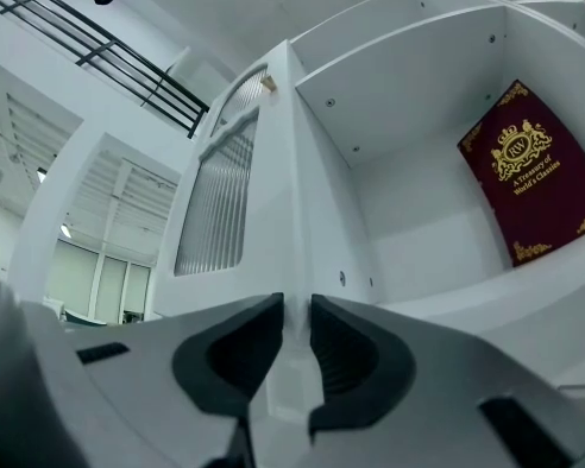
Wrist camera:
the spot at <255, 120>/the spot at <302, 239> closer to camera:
spot at <302, 239>
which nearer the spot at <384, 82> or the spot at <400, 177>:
spot at <384, 82>
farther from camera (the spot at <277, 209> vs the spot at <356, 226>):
spot at <356, 226>
